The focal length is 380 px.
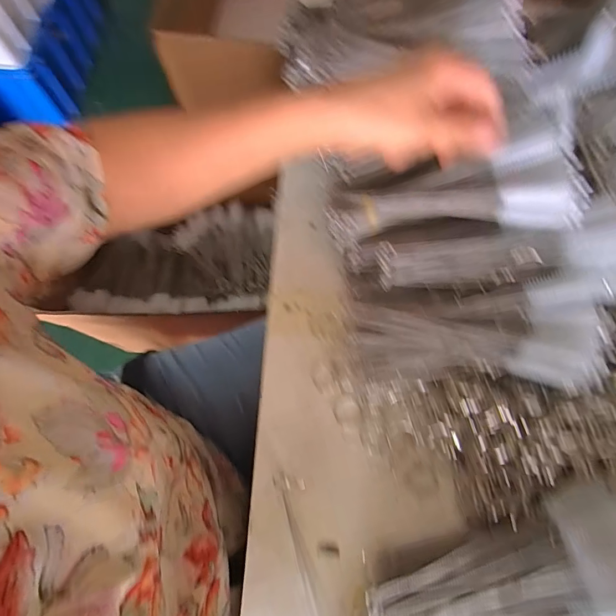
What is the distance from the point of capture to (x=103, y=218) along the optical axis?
0.969ft

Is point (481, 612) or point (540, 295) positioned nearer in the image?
point (481, 612)

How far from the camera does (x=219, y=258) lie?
35.99 inches

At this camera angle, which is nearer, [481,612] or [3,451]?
[3,451]

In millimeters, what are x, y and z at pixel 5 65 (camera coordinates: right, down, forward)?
(-886, -711, 1113)

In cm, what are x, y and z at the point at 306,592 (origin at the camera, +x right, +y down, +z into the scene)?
(-0.1, 22.4, 29.9)

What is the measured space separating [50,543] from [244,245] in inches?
29.58

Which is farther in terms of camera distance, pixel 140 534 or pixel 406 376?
pixel 406 376

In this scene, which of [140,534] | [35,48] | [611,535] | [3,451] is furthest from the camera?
[35,48]

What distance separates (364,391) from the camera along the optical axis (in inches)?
13.43

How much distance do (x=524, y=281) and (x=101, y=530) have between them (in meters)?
0.34

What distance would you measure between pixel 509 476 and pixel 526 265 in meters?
0.17

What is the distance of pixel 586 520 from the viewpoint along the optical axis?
0.27 m

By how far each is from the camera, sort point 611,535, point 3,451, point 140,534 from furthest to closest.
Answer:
point 611,535 > point 140,534 > point 3,451

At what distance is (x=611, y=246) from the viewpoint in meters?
0.30

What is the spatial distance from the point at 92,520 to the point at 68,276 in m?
0.71

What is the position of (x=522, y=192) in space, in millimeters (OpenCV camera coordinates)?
(173, -94, 308)

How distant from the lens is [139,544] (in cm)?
20.5

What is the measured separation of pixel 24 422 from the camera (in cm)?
18.4

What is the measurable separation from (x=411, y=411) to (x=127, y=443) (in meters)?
0.23

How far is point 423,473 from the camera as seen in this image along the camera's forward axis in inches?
12.73

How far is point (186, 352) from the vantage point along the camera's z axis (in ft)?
1.52

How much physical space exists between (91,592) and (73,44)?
1.67 metres
